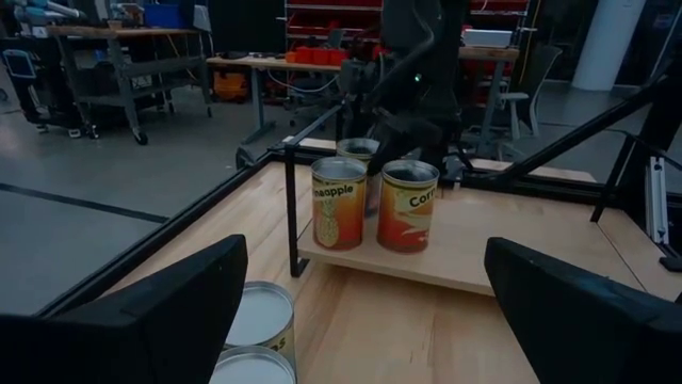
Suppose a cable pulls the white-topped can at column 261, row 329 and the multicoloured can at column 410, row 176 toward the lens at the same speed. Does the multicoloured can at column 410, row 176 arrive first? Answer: no
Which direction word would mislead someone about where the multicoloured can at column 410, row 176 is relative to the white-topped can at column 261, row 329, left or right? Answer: left
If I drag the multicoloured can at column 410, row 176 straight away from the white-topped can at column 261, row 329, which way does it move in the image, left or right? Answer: right
